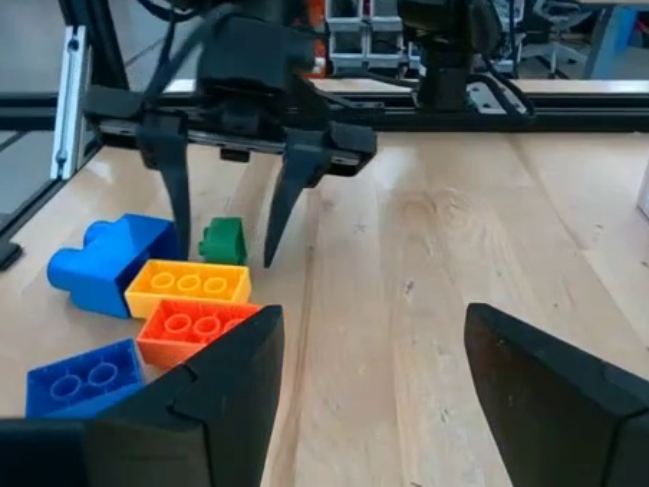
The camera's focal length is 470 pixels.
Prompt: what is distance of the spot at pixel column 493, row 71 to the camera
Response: The camera is 49.2 centimeters from the spot at pixel column 493, row 71.

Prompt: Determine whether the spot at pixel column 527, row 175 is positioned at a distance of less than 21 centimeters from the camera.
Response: No

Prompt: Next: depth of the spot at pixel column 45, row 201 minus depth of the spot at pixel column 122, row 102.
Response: Around 12.2 centimeters deeper.

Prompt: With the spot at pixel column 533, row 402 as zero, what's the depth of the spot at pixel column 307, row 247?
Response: 26.0 centimeters more distance.

